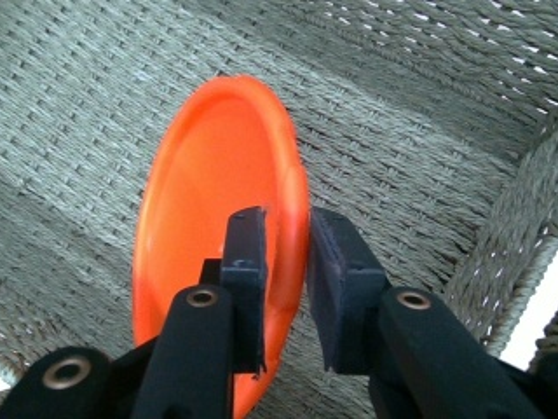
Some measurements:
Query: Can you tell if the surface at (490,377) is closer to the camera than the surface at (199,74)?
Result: Yes
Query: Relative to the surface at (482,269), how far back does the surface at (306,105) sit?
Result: 0.047 m
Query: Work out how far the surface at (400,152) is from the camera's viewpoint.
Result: 0.234 m
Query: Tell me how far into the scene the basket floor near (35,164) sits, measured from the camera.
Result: 0.240 m
